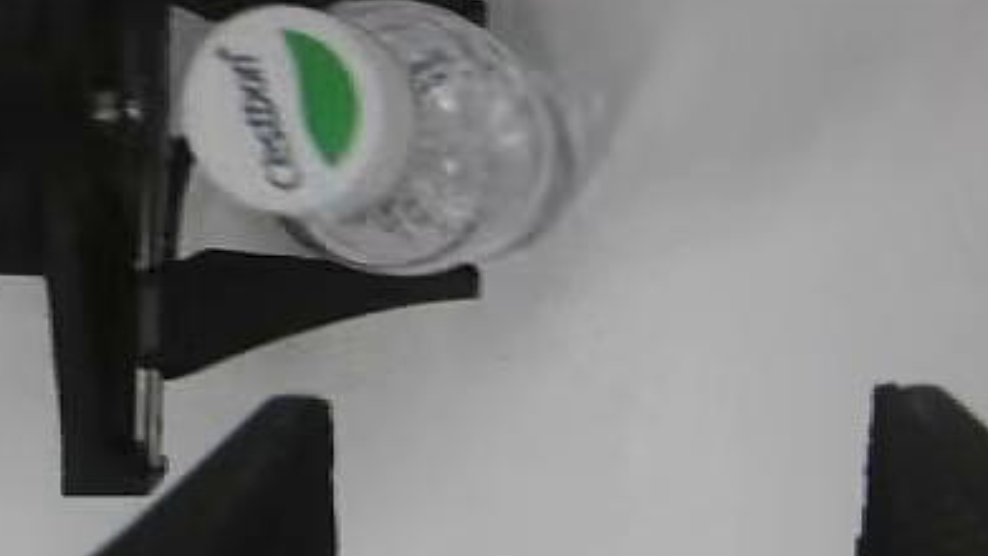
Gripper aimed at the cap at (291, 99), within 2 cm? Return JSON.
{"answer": false}
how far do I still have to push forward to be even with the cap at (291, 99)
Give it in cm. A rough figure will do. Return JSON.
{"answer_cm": 8}
